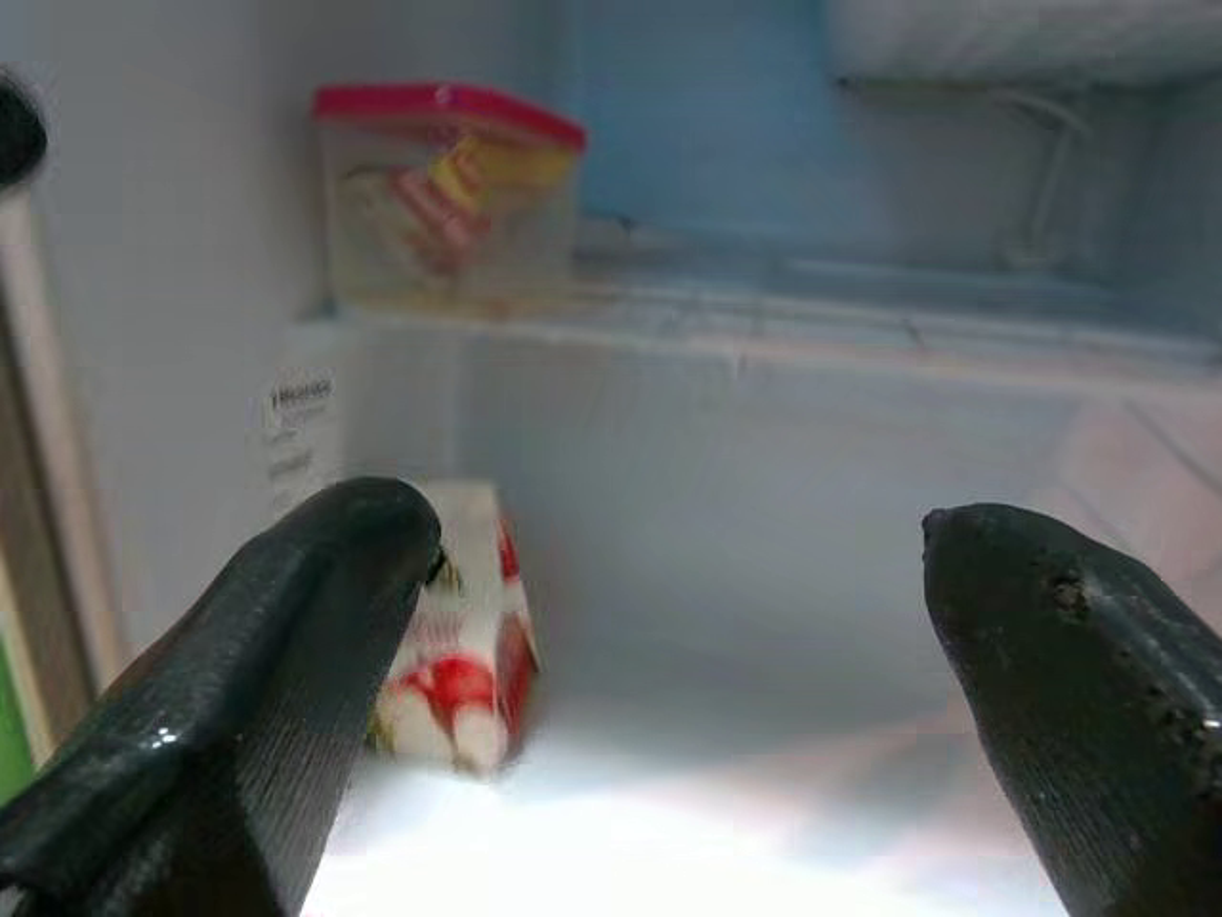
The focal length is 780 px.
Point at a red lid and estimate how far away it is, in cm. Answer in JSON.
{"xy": [409, 100], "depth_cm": 23.1}
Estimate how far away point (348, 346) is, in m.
0.30
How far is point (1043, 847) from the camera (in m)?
0.08
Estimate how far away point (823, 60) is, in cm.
41.9
